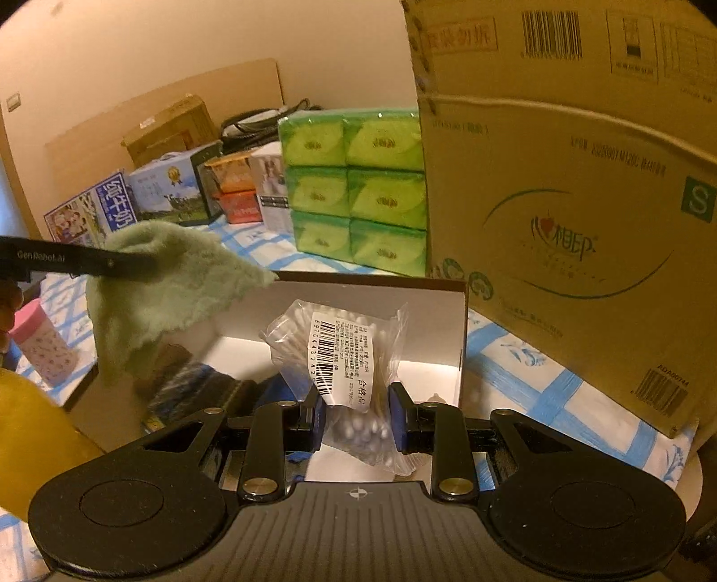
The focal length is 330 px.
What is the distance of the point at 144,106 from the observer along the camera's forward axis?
1178mm

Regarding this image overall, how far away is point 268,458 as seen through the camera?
0.220 ft

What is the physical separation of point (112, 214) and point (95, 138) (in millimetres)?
855

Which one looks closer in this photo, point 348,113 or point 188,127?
point 348,113

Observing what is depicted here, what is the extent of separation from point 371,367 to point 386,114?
389 millimetres

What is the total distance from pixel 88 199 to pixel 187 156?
350 millimetres

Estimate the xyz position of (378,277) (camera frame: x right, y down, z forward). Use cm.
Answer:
(1.9, -3.0, 31.6)

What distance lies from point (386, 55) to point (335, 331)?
1199 mm

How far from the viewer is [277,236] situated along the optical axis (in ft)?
2.27

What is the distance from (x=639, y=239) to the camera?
0.644ft

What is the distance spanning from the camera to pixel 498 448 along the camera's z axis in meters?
0.08

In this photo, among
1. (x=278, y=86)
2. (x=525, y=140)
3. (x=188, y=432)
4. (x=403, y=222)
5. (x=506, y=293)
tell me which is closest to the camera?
(x=188, y=432)

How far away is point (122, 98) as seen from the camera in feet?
3.64

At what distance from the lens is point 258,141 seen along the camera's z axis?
4.011ft

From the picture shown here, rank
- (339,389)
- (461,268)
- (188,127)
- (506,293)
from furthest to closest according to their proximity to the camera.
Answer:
1. (188,127)
2. (461,268)
3. (506,293)
4. (339,389)

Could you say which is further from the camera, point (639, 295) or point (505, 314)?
point (505, 314)

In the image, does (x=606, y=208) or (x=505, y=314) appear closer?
(x=606, y=208)

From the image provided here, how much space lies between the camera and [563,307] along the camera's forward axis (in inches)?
11.90

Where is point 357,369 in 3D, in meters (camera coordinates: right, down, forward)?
(-0.001, 0.025, 0.140)

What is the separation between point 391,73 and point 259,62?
0.96 metres

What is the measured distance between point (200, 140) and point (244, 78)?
19.50 inches

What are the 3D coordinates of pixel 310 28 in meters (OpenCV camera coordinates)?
(-0.219, -1.282, 1.114)

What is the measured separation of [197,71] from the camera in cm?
127.9
